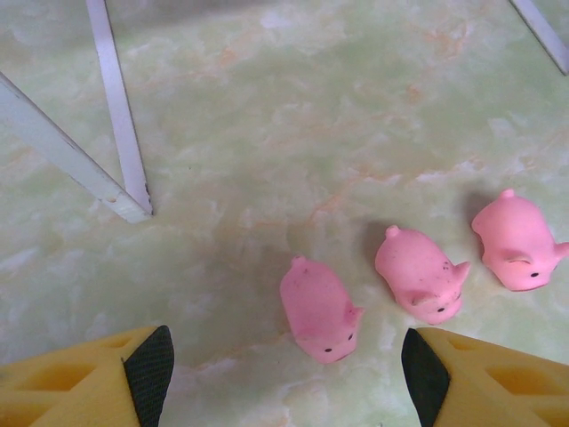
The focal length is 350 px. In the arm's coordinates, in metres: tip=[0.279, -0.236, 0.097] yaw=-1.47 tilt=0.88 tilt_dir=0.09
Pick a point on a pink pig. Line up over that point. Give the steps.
Pink pig: pixel (522, 253)
Where the gripper would land: (285, 334)
Error right in the image ≈ 0.109 m
Error up in the image ≈ 0.035 m
Image right, in the arm's axes = (cos(yaw), sin(yaw)) = (cos(-1.47), sin(-1.47)) = (0.101, -0.995)
Image up, in the arm's axes = (-sin(yaw), cos(yaw)) = (0.995, 0.101)
Move = error right × image right + error up × image up = 0.109 × (0.101, -0.995) + 0.035 × (0.995, 0.101) = (0.046, -0.105) m
Target = tip + move = (0.279, -0.236) + (0.046, -0.105) = (0.325, -0.341) m
Distance to move = √(0.046² + (-0.105)²) = 0.115 m
Already lined up (within 0.02 m)? 0.115 ≥ 0.02, so no
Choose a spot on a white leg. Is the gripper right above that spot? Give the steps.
White leg: pixel (20, 115)
Where the gripper would land: (285, 334)
Error right in the image ≈ -0.080 m
Error up in the image ≈ 0.055 m
Image right, in the arm's axes = (cos(yaw), sin(yaw)) = (cos(-1.47), sin(-1.47)) = (0.101, -0.995)
Image up, in the arm's axes = (-sin(yaw), cos(yaw)) = (0.995, 0.101)
Move = error right × image right + error up × image up = -0.080 × (0.101, -0.995) + 0.055 × (0.995, 0.101) = (0.047, 0.085) m
Target = tip + move = (0.279, -0.236) + (0.047, 0.085) = (0.326, -0.151) m
Distance to move = √(0.047² + 0.085²) = 0.097 m
Lined up (within 0.02 m)? 0.097 ≥ 0.02, so no
